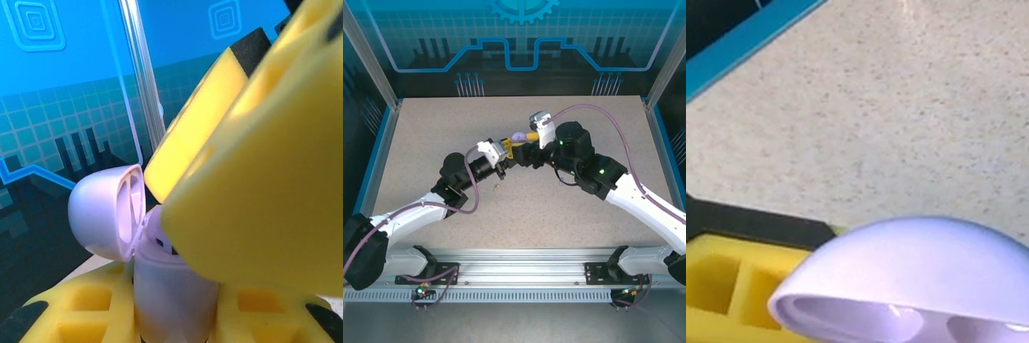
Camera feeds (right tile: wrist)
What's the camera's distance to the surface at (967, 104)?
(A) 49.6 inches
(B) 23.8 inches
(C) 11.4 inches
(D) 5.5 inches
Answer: B
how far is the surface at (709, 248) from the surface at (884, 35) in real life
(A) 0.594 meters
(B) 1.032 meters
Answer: A
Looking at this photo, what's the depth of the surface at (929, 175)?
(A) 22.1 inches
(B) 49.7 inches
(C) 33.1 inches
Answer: A
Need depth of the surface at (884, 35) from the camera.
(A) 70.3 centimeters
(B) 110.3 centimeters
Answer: A
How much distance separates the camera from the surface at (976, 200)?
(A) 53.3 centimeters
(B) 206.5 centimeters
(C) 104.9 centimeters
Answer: A
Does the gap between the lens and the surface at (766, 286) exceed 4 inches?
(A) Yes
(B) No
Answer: A
